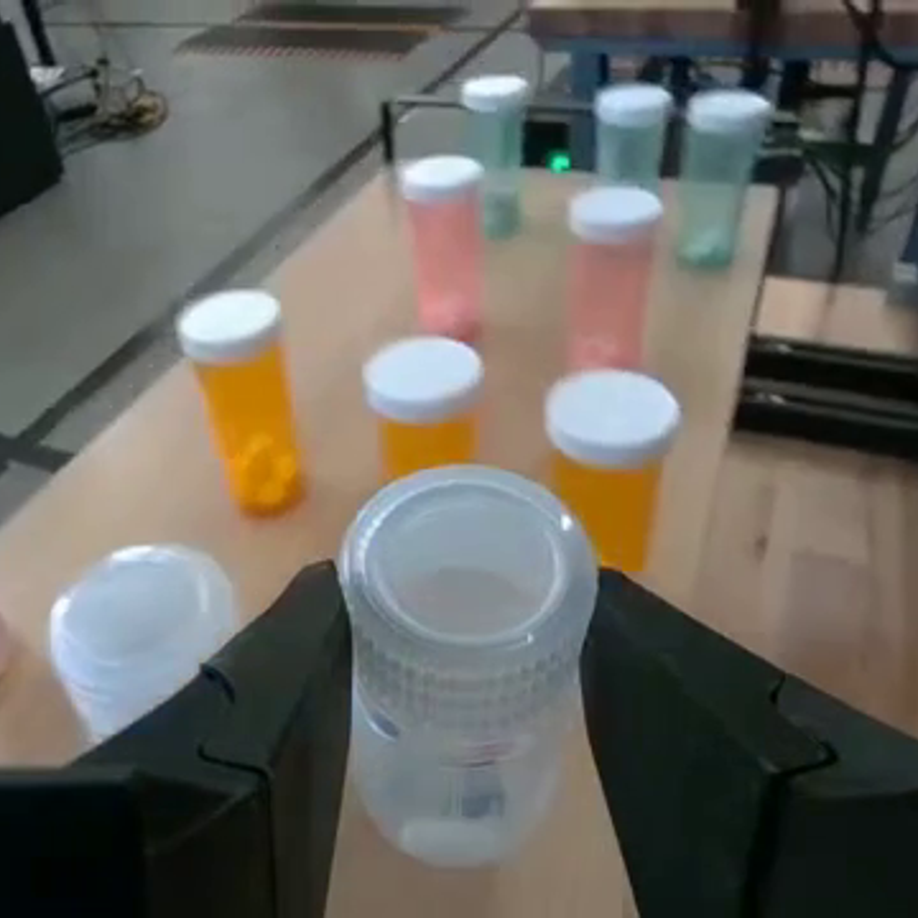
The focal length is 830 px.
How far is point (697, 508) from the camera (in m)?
0.237
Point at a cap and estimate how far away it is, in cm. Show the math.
Location: (460, 552)
Endpoints: (466, 467), (466, 730)
Apparent size = 730 - 467 = 263 px
True size ~ 3.3 cm
Depth = focal length * true size / apparent size = 830 * 3.3 / 263 = 10.4 cm
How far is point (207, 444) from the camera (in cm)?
28.4
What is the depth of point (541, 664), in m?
0.096
